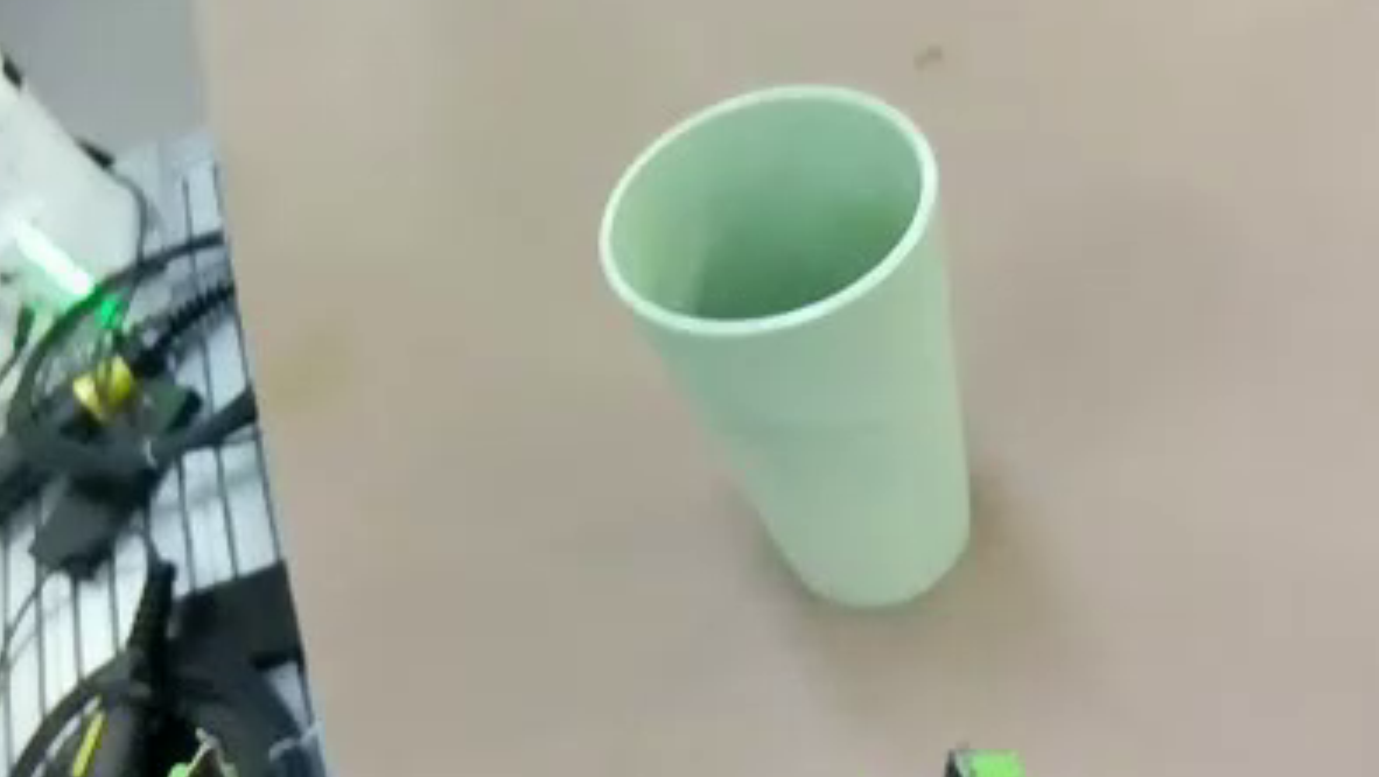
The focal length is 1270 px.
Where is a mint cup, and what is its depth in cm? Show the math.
Pixel: (768, 236)
Edges: (668, 364), (950, 335)
Span in pixels = √((950 − 668)² + (364 − 335)²) = 283 px
Actual span ≈ 7.4 cm
Distance from the camera = focal length × actual span / span in pixels = 1270 × 7.4 / 283 = 33.2 cm
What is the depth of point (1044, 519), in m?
0.403
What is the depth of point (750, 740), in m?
0.395
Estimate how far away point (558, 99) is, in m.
0.638
